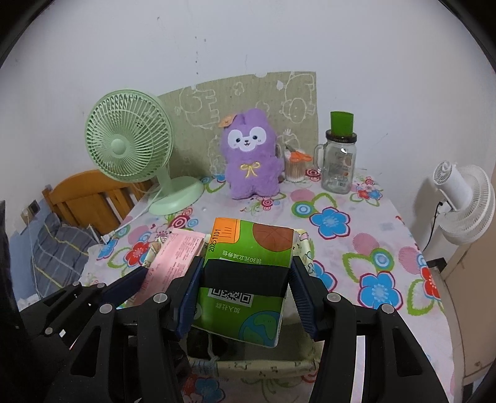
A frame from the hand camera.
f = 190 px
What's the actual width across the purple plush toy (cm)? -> 11.8 cm
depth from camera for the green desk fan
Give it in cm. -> 29.1 cm
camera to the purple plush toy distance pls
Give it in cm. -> 41.8 cm
